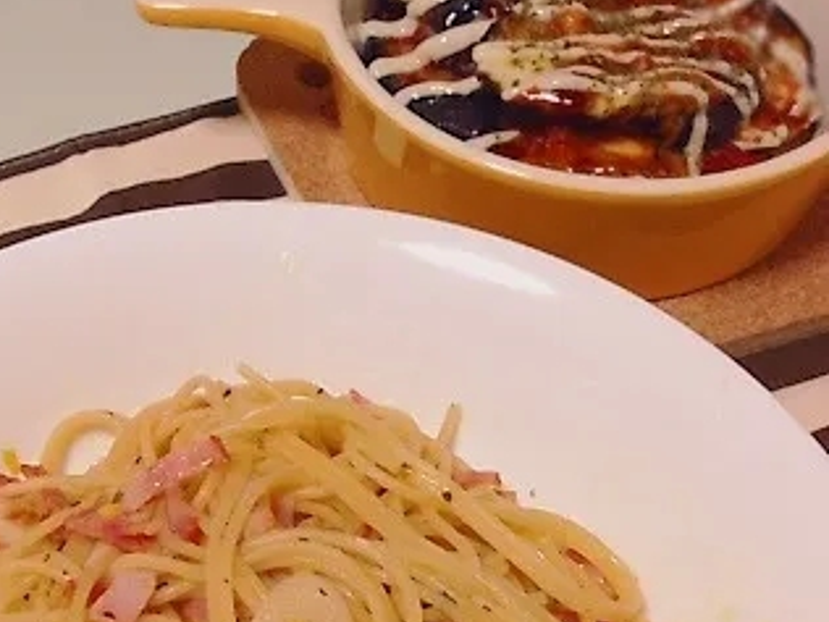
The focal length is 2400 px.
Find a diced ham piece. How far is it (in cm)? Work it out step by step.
Pixel: (174, 471)
Edge pixels: (121, 502), (221, 444)
Size in pixels = sqrt((221 - 121)^2 + (502 - 444)^2) = 116 px
Real size ≈ 2.2 cm
Depth = focal length * real size / size in pixels = 2400 * 2.2 / 116 = 45.5 cm
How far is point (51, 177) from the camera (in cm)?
54.2
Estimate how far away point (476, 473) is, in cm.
46.7
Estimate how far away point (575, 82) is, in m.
0.494
